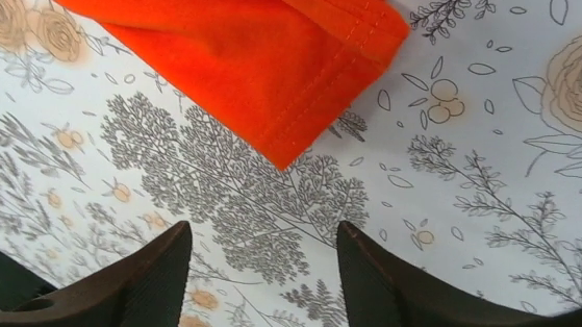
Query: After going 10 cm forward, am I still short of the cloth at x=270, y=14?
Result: Nope
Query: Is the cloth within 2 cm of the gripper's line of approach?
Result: Nope
